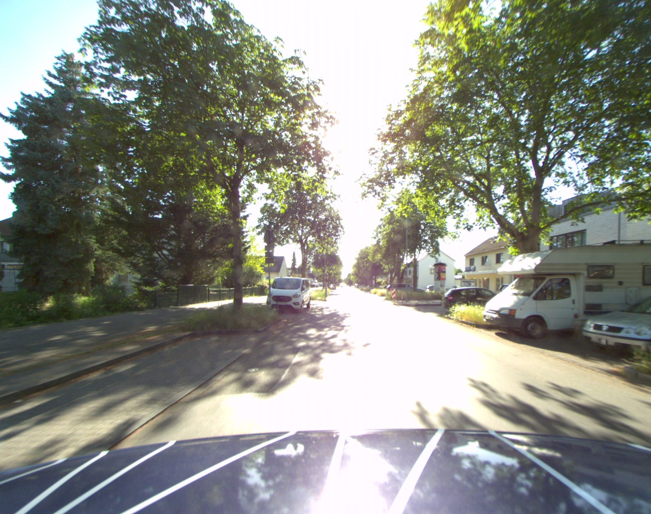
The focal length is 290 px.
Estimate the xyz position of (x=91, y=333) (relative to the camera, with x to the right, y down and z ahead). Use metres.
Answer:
(-6.63, 2.23, 8.52)

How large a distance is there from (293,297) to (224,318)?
6056 mm

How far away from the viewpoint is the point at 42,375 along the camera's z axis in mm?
4892

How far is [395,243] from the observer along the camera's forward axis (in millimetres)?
29320

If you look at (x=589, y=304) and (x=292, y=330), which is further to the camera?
(x=292, y=330)

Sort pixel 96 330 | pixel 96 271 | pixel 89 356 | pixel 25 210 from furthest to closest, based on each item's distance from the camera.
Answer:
pixel 96 271, pixel 25 210, pixel 96 330, pixel 89 356

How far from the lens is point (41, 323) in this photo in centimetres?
945

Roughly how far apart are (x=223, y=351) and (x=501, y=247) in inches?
1468

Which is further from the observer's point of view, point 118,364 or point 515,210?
point 515,210

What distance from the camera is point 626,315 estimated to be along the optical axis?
628cm

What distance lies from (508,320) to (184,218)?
1677 cm

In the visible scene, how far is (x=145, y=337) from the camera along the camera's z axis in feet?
26.3

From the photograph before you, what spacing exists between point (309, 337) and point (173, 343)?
12.4ft

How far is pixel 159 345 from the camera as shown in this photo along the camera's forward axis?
7167 mm

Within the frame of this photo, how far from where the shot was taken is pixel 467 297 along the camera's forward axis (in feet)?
47.9

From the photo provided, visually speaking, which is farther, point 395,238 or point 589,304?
point 395,238

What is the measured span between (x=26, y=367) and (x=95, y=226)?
13.6m

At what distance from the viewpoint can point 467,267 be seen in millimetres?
41401

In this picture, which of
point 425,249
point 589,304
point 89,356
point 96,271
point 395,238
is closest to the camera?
point 89,356

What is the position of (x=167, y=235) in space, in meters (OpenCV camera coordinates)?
(-8.77, -1.12, 16.97)

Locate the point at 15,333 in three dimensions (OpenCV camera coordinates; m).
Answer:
(-8.59, 2.17, 8.49)

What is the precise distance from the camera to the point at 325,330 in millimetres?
10245

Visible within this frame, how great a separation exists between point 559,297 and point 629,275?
1.73m
